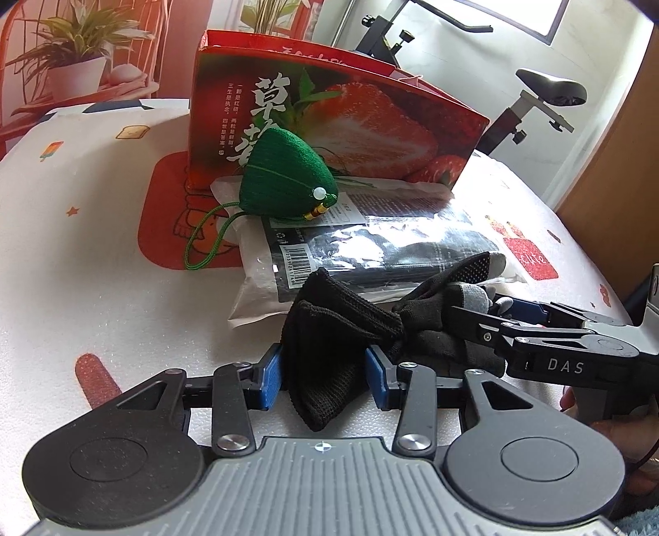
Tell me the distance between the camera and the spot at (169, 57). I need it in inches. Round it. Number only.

21

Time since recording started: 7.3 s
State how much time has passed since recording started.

7.3 seconds have passed since recording started.

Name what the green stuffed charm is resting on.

The clear plastic package.

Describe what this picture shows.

A black gripper reaches over a table with a white patterned cover, where a dark glove, a plastic package, a green stuffed charm and a red strawberry-printed box sit, with an exercise bike behind.

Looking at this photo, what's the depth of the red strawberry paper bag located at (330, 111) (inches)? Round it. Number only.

9

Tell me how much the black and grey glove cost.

Can't tell from the photo.

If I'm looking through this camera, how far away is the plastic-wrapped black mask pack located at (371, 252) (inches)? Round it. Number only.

8

